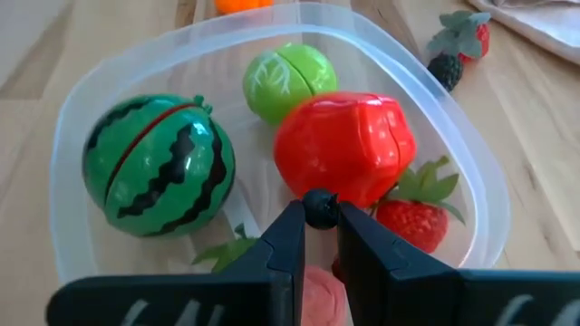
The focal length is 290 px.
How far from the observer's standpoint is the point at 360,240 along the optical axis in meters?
0.075

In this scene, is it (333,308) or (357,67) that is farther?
(357,67)

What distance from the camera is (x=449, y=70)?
18.6 centimetres

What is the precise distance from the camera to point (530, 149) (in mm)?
178

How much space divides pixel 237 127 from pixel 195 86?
0.152 ft

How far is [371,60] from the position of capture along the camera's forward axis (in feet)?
0.696

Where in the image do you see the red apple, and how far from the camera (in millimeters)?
(344,148), 111 millimeters

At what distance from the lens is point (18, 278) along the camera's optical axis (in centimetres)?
13.7

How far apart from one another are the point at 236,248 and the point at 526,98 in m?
0.213

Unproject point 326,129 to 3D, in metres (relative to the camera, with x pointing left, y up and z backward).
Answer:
(-0.012, 0.014, -0.114)

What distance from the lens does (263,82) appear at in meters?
0.149

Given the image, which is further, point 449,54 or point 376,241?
point 449,54

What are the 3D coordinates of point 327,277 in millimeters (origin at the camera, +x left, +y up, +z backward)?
(-13, -47, -123)

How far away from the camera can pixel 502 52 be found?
22.1 cm

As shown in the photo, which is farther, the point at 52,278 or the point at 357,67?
the point at 357,67

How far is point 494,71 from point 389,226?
0.531 ft

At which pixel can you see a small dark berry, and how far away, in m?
[319,207], 0.105 m

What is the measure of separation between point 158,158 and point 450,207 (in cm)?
14.6

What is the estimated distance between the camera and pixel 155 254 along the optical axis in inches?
5.61
